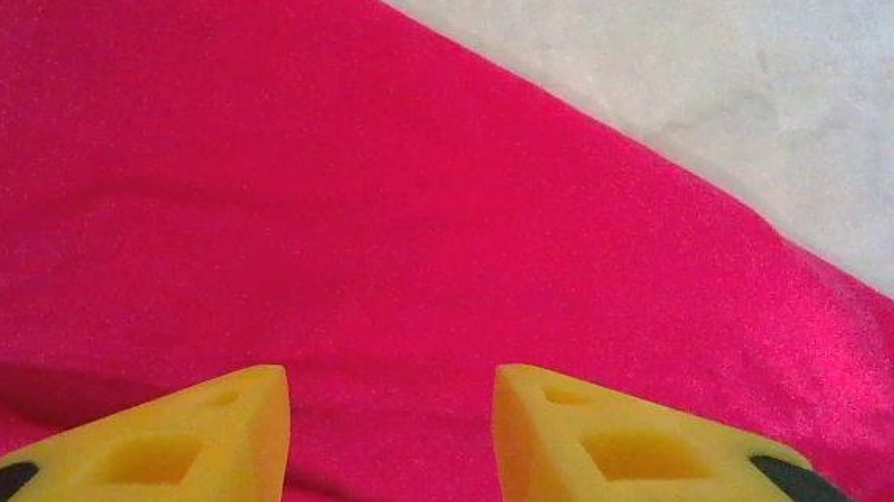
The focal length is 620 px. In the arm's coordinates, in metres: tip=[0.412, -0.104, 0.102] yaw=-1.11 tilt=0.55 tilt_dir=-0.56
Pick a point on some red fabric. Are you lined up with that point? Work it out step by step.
Red fabric: pixel (286, 180)
Where the gripper would land: (255, 257)
Gap right in the picture ≈ 0.008 m
Gap up in the picture ≈ 0.019 m
Picture right, in the arm's axes = (cos(yaw), sin(yaw)) = (cos(-1.11), sin(-1.11)) = (0.445, -0.896)
Picture up, in the arm's axes = (-sin(yaw), cos(yaw)) = (0.896, 0.445)
Move = gap right · picture right + gap up · picture up = 0.008 · (0.445, -0.896) + 0.019 · (0.896, 0.445) = (0.021, 0.001) m
Target = tip + move = (0.412, -0.104) + (0.021, 0.001) = (0.433, -0.103) m
Distance to move = √(0.021² + 0.001²) = 0.021 m
Lined up (within 0.02 m)? 0.021 ≥ 0.02, so no
